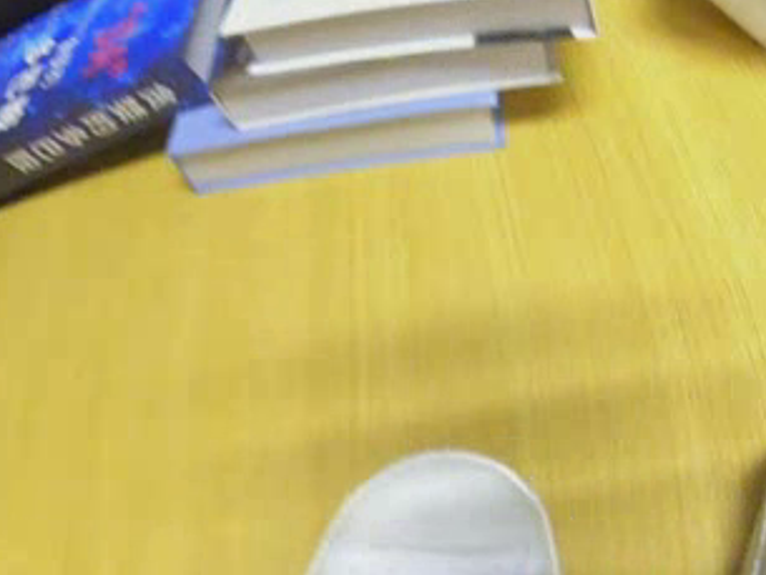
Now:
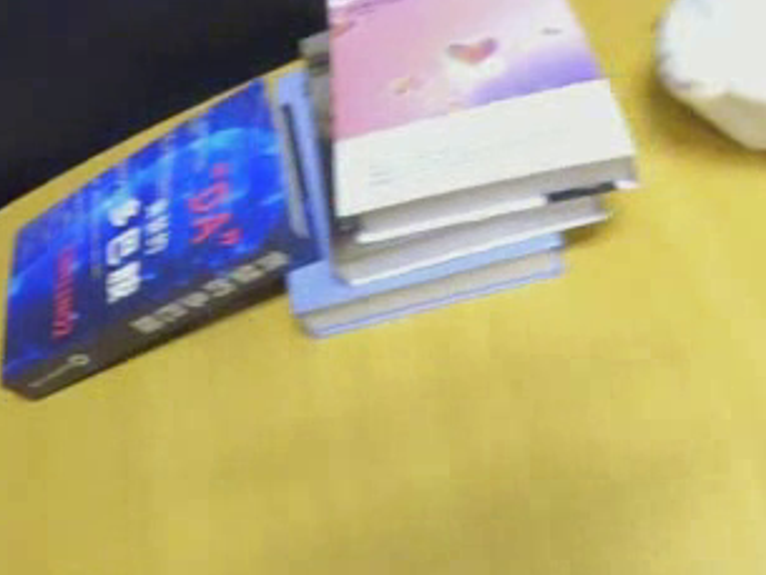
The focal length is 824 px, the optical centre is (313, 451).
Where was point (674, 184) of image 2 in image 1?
[665, 73]
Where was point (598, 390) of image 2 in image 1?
[512, 285]
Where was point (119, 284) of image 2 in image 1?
[4, 118]
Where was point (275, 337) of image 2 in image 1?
[157, 190]
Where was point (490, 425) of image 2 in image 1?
[365, 311]
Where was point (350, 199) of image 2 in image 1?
[241, 19]
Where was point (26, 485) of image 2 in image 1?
out of view
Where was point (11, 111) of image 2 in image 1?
out of view
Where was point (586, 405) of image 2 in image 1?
[490, 301]
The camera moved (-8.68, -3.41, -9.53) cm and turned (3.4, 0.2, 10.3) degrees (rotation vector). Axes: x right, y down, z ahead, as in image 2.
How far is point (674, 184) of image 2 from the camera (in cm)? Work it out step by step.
In image 1: (665, 73)
Lens distortion: too large to triangulate
Estimated depth: about 44.7 cm
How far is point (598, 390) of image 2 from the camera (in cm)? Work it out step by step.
In image 1: (512, 285)
Lens distortion: too large to triangulate
Estimated depth: about 42.2 cm
